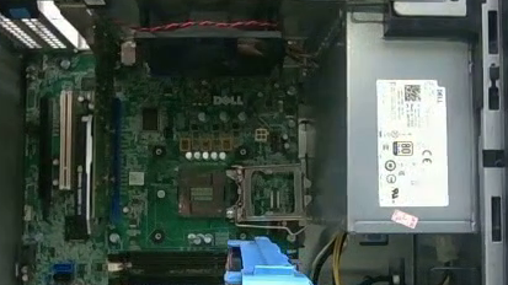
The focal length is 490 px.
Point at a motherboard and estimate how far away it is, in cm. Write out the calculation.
Location: (151, 168)
Endpoints: (25, 187), (304, 197)
Span in pixels = √((304 - 25)² + (197 - 187)²) = 279 px
True span ≈ 24.4 cm
Distance from the camera = focal length × true span / span in pixels = 490 × 24.4 / 279 = 42.9 cm
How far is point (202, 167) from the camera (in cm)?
43.4
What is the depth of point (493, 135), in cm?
28.8
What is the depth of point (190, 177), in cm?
43.2
